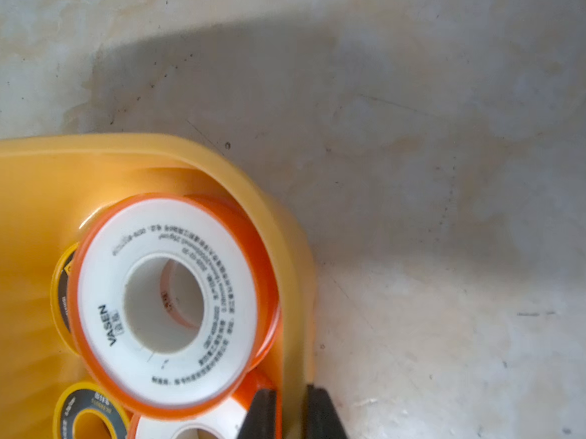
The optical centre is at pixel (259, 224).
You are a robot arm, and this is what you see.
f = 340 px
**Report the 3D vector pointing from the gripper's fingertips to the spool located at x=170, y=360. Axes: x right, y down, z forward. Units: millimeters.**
-37, -5, 19

